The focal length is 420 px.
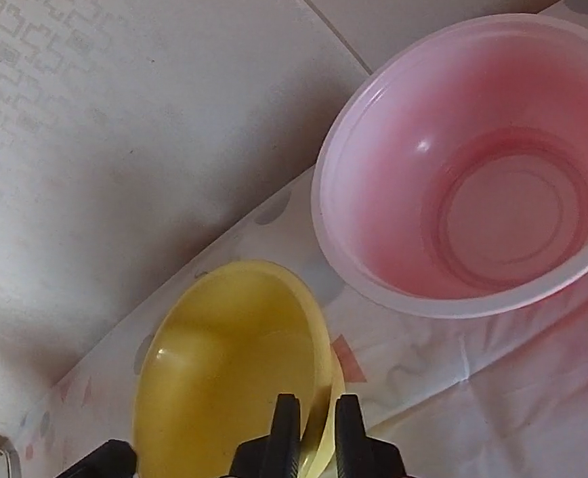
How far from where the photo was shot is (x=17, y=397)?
0.398 meters

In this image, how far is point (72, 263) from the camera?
0.981 ft

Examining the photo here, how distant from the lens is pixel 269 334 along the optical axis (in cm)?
17.2

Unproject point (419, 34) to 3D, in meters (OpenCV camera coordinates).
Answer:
(0.077, -0.133, 0.236)

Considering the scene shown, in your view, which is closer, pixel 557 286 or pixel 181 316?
pixel 557 286

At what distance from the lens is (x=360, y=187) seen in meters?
0.142

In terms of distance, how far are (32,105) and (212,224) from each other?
158mm

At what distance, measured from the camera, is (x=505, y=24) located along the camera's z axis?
0.114 m

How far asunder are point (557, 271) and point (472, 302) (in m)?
0.021

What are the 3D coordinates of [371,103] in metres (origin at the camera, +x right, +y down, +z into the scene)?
(0.027, -0.050, 0.145)

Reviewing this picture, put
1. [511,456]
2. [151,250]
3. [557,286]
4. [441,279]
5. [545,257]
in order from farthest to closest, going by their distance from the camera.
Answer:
[151,250], [441,279], [545,257], [511,456], [557,286]

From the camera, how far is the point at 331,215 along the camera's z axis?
0.134m

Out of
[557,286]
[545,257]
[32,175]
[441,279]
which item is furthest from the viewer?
[32,175]

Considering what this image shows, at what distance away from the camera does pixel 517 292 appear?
0.079 metres

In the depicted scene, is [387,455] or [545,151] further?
[545,151]

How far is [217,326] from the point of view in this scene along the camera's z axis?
180 mm

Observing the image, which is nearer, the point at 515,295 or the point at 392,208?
the point at 515,295

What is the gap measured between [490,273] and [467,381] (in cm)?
3.8

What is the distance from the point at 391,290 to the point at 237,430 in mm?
101

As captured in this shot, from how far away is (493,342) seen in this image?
0.122 metres

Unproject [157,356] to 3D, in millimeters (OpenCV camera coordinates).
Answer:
(-63, 52, 179)

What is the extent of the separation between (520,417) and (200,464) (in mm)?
130

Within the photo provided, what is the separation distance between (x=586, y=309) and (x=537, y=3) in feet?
0.771
